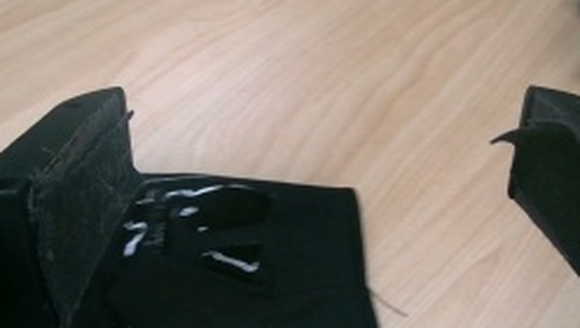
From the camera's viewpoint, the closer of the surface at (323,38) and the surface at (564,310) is the surface at (564,310).
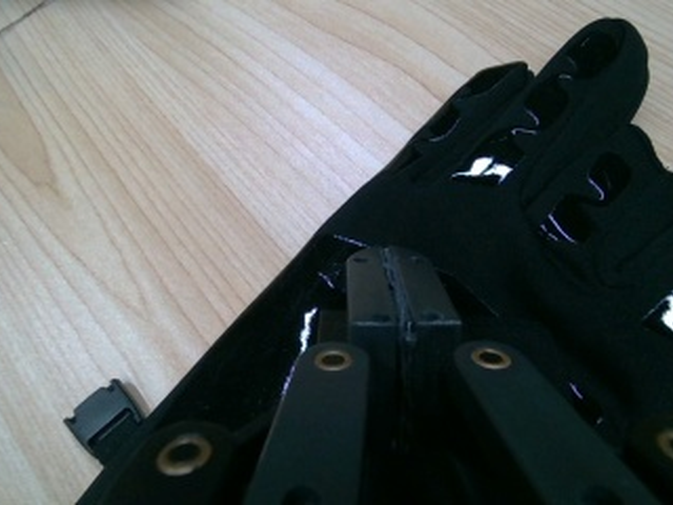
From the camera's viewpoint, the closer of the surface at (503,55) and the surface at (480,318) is the surface at (480,318).
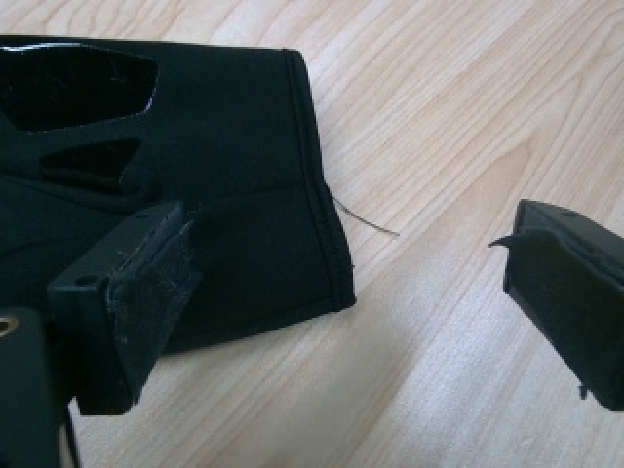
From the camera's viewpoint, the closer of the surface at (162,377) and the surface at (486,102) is the surface at (162,377).
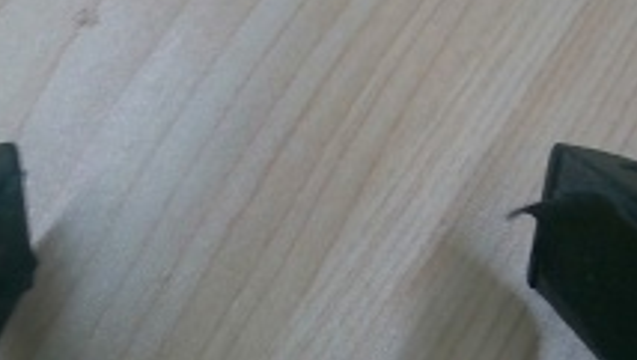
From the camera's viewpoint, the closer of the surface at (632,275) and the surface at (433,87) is the surface at (632,275).
